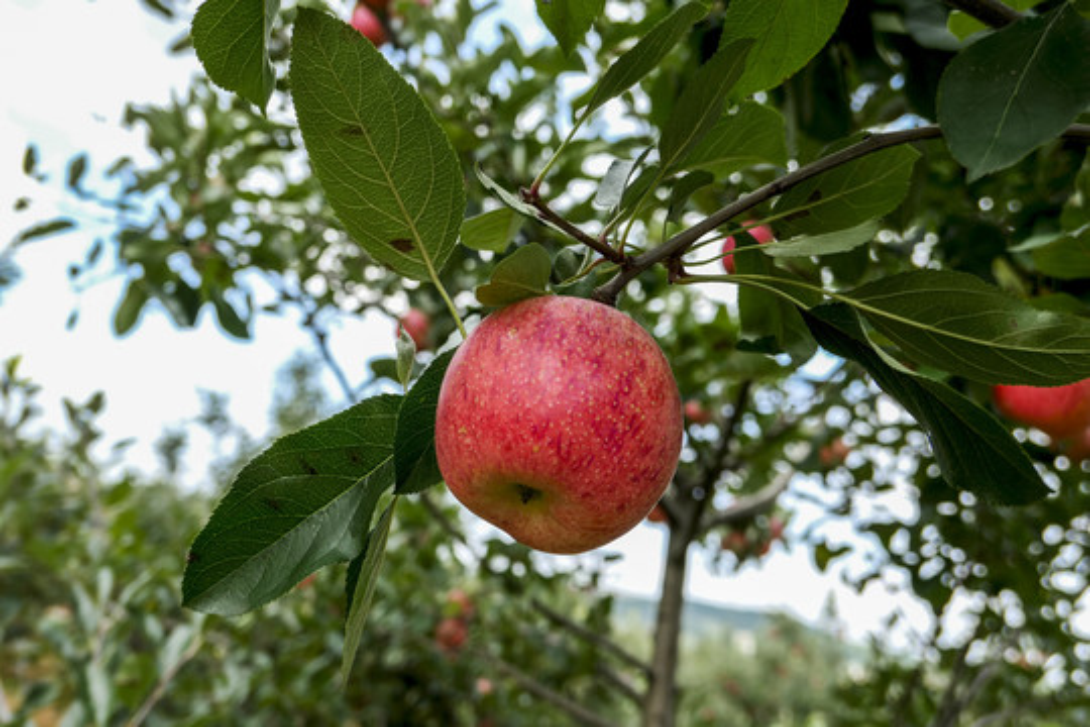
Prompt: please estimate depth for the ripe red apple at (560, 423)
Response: 28.4 centimetres

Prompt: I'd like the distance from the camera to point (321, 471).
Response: 29.7 centimetres

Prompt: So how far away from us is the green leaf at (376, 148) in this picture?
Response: 27.9 centimetres

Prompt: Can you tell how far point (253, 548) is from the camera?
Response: 29.2 centimetres

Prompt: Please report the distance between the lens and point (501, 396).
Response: 28.7 centimetres

